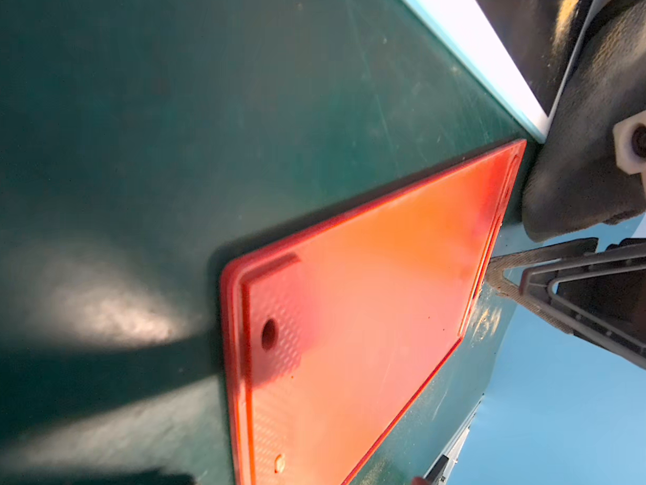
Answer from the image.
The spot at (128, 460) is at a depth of 7 centimeters.
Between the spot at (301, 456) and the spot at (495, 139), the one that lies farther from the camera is the spot at (495, 139).
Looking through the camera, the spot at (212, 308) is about 7 centimeters away.
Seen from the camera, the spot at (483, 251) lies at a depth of 25 centimeters.
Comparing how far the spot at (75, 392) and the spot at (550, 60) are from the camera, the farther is the spot at (550, 60).
